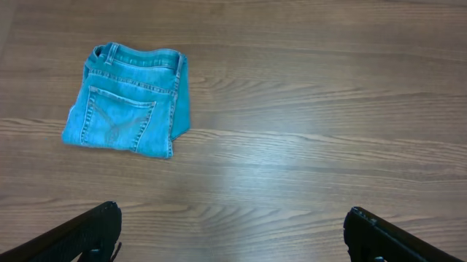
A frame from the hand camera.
- Do you know how wide the back pocket is? Round it. Answer in a sentence.
- From the image, the width of the back pocket is estimated at 12 cm.
- Please report the distance between the lens and the back pocket. Round it. Answer in a sentence.
- Measured from the camera, the back pocket is 48 cm away.
